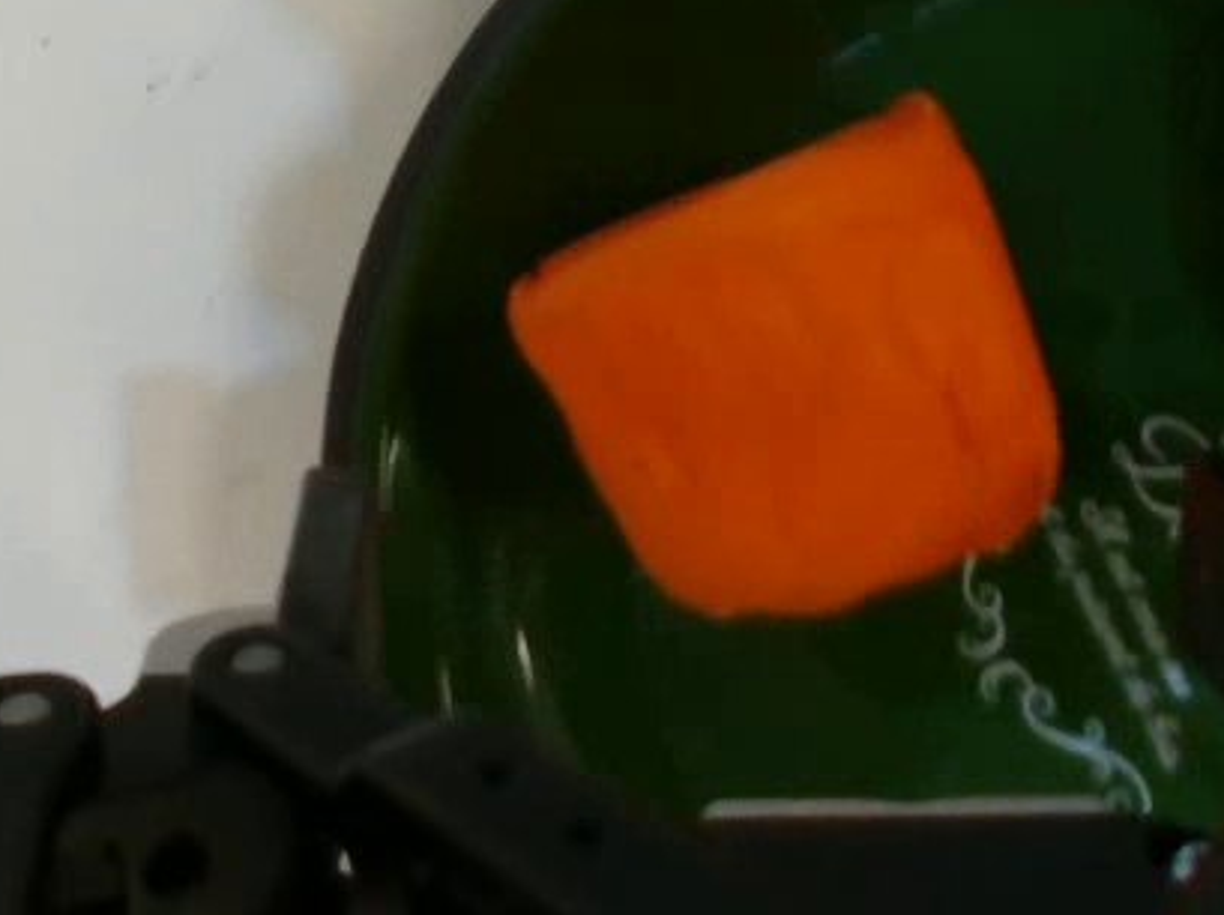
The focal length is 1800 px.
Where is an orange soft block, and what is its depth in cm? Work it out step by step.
Position in the image: (788, 363)
Opposite edges: (594, 481), (1019, 295)
Span in the image = sqrt((1019 - 594)**2 + (481 - 295)**2) = 464 px
Actual span ~ 5.3 cm
Distance = focal length * actual span / span in the image = 1800 * 5.3 / 464 = 20.6 cm
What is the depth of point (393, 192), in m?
0.24
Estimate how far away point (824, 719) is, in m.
0.25
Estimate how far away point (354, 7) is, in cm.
27.5
